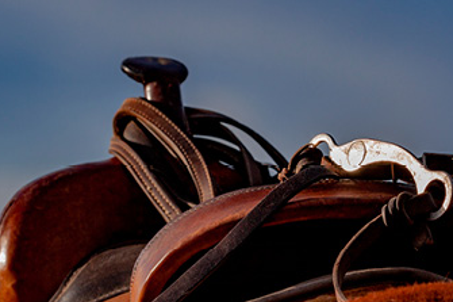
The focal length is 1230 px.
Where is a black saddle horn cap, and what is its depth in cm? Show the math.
Location: (160, 84)
Endpoints: (139, 57), (188, 130)
Size in the image = √((188 − 139)² + (130 − 57)²) = 88 px
Physical size ≈ 9.0 cm
Distance = focal length × physical size ÷ size in the image = 1230 × 9.0 ÷ 88 = 125.8 cm
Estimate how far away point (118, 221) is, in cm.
119.5
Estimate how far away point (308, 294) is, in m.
0.87
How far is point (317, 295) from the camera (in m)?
0.88
